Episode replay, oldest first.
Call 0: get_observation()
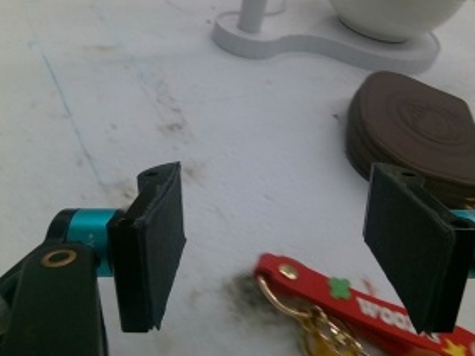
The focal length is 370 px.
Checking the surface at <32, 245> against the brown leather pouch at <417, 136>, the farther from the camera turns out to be the brown leather pouch at <417, 136>.
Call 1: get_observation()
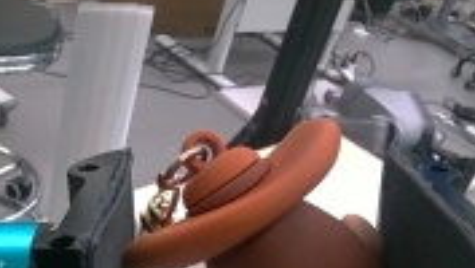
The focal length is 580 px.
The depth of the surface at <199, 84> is 251.0 centimeters.
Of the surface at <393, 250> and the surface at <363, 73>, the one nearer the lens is the surface at <393, 250>.
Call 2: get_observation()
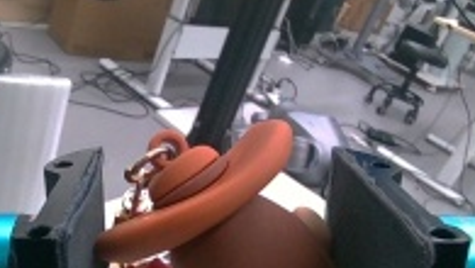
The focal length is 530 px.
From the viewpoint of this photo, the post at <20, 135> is 13.1 centimeters away.
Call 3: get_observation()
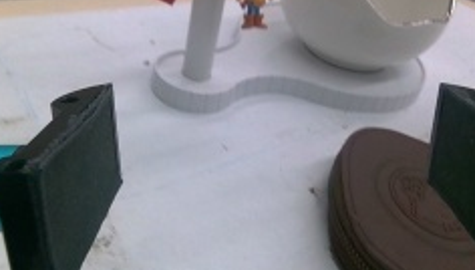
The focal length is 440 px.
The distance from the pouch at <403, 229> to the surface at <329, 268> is 4.0 centimeters.
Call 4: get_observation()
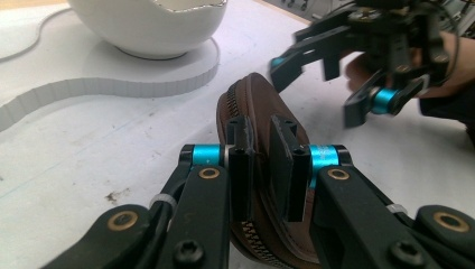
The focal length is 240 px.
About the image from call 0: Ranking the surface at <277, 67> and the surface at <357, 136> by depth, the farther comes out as the surface at <277, 67>.
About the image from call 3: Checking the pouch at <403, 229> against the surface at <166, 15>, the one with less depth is the pouch at <403, 229>.
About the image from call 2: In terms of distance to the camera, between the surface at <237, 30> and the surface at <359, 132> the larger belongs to the surface at <359, 132>.
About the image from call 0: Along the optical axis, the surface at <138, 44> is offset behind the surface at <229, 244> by 11.3 centimeters.
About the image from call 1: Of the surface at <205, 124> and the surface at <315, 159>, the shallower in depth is the surface at <315, 159>.
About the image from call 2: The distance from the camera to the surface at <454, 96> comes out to 407.9 centimeters.
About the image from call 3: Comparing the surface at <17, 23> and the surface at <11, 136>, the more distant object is the surface at <17, 23>.
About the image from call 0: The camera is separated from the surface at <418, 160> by 20.1 centimeters.
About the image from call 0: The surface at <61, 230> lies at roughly 8.0 centimeters from the camera.
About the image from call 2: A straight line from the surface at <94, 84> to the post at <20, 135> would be 239.4 centimeters long.
